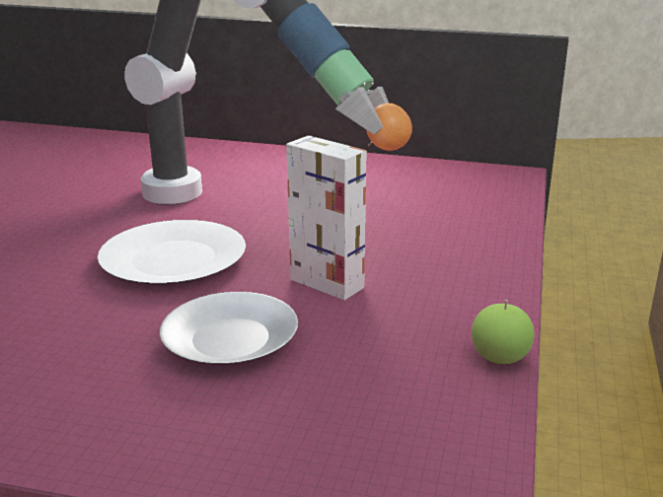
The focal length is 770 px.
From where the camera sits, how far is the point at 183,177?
1.193 meters

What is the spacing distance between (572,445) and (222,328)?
52.03 inches

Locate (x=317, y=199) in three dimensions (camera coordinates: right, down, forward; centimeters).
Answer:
(-1.6, -5.6, 89.0)

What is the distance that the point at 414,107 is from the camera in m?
1.351

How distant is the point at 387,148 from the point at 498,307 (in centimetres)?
29.8

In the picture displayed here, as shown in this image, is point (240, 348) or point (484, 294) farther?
point (484, 294)

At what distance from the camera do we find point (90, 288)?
0.951 meters

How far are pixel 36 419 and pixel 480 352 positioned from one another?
0.429 meters

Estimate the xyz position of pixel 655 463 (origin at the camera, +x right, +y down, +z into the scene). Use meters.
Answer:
(0.781, 0.520, 1.825)

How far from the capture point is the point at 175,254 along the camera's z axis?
102.3 cm

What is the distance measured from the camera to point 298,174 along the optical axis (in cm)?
89.5

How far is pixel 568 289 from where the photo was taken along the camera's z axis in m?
2.613

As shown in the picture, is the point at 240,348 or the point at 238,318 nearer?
the point at 240,348

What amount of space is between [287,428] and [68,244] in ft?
1.653

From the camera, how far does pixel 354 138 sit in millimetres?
1405

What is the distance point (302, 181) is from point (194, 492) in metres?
0.385

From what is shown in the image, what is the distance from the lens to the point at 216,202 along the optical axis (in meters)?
1.195

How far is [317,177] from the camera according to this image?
87.8 cm

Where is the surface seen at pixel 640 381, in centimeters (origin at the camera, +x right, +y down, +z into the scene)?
(86.8, 37.3, 213.0)

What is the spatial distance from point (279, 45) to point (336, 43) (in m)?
0.408
